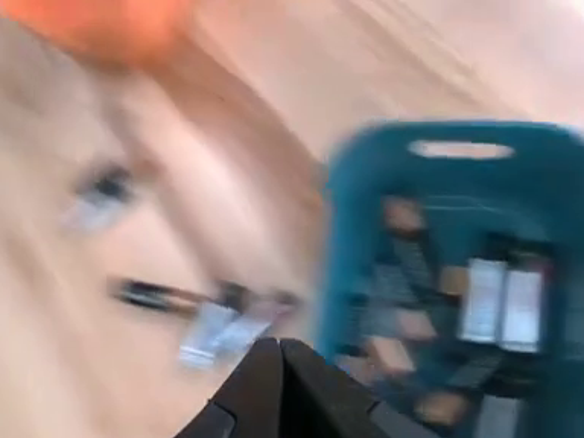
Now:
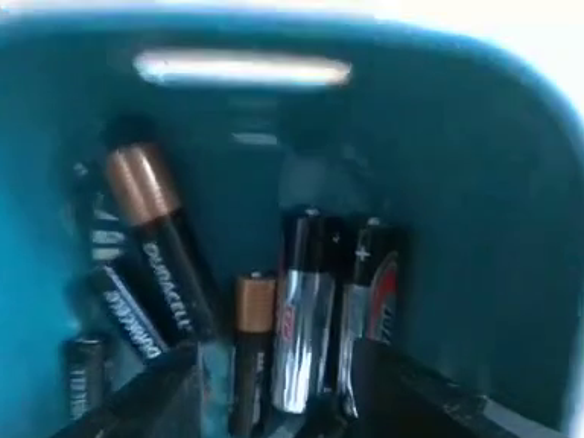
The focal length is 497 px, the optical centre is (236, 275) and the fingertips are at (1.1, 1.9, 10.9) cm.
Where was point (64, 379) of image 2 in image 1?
[348, 312]
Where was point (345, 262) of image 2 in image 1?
[510, 257]
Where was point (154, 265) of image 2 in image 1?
[404, 254]
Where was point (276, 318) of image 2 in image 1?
[464, 287]
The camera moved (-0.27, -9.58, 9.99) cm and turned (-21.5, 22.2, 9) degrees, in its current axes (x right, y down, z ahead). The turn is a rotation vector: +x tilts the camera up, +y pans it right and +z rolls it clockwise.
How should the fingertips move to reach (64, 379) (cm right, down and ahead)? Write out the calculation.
Same point in image 1: (348, 312)
Lens distortion: small
Corrected for the turn = (348, 312) rotated by (21.5, -22.2, -9) degrees = (141, 116)
Disparity in y = 116 - 379 = -263 px
Pixels from centre = 116 - 275 = -159 px
Depth = (focal length * move down - pixels from centre * move ahead) / disparity = (497 * (-9.58) - (-159) * 9.99) / (-263) = (-4761.26 - (-1588.41)) / (-263) = -3172.85 / (-263) = 12.1 cm
Right of the camera = (x - centre x) * depth / focal length = (64 - 236) * 12.1 / 497 = -4.2 cm
Down from the camera = (y - centre y) * depth / focal length = (379 - 275) * 12.1 / 497 = 2.5 cm
Offset = (right, down, depth) - fingertips = (-4.2, 2.5, 12.1) - (1.1, 1.9, 10.9) = (-5.3, 0.6, 1.2) cm
Between the fingers? no
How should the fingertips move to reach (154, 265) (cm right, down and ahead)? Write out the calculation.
Same point in image 1: (404, 254)
Lens distortion: small
Corrected for the turn = (404, 254) rotated by (21.5, -22.2, -9) degrees = (189, 47)
Disparity in y = 47 - 265 = -218 px
Pixels from centre = 47 - 275 = -228 px
Depth = (focal length * move down - pixels from centre * move ahead) / disparity = (497 * (-9.58) - (-228) * 9.99) / (-218) = (-4761.26 - (-2277.72)) / (-218) = -2483.54 / (-218) = 11.4 cm
Right of the camera = (x - centre x) * depth / focal length = (154 - 236) * 11.4 / 497 = -1.9 cm
Down from the camera = (y - centre y) * depth / focal length = (265 - 275) * 11.4 / 497 = -0.2 cm
Offset = (right, down, depth) - fingertips = (-1.9, -0.2, 11.4) - (1.1, 1.9, 10.9) = (-3.0, -2.1, 0.5) cm
Between the fingers? maybe
